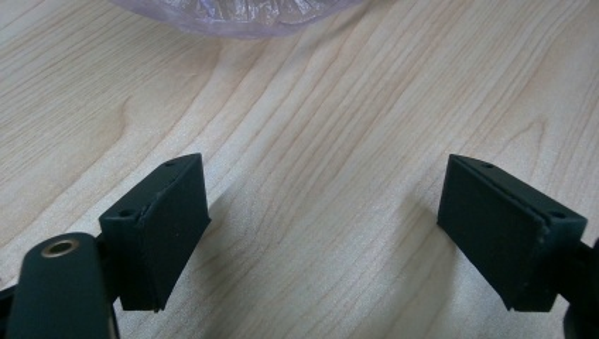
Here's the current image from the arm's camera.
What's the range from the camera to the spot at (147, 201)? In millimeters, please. 67 mm
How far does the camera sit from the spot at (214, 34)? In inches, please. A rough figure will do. 6 in
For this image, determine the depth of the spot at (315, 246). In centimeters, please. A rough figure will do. 10 cm
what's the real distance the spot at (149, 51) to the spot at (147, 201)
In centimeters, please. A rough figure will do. 10 cm
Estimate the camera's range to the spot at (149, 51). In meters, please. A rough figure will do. 0.14 m
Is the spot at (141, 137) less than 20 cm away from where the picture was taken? Yep
